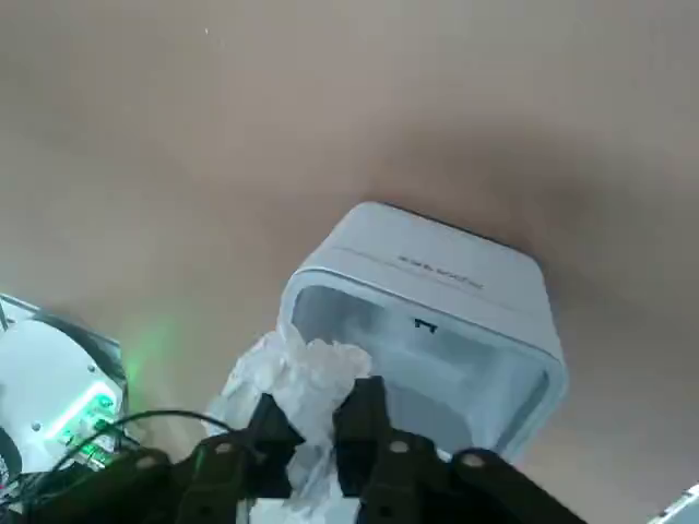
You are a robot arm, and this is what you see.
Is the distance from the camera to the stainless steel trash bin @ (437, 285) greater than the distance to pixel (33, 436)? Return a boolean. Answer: false
